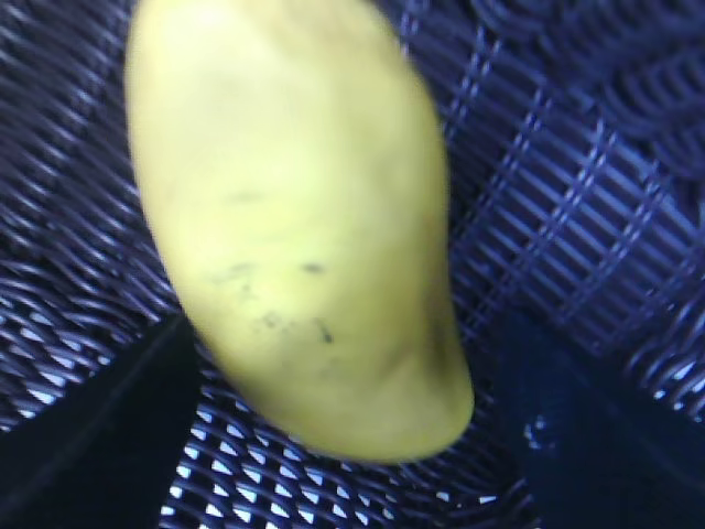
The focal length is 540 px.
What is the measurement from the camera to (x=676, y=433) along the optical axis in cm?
7.2

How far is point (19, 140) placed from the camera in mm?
165

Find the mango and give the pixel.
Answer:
[292, 220]

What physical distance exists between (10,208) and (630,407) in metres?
0.18

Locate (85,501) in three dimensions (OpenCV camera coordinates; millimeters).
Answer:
(-37, 35, 75)

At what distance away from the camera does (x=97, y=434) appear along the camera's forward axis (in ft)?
0.26

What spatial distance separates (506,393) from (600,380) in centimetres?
3.2

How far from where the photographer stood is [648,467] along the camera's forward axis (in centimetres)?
6.5

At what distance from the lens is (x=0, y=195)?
0.17m

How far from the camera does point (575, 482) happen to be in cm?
8.5

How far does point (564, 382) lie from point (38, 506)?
3.00 inches

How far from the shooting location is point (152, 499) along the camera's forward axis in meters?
0.10

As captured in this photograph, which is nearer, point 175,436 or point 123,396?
point 123,396

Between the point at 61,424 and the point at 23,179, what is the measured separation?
4.67 inches

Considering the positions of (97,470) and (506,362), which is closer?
(97,470)

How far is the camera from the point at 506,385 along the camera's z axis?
0.12m

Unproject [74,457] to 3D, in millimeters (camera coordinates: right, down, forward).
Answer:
(-37, 28, 72)
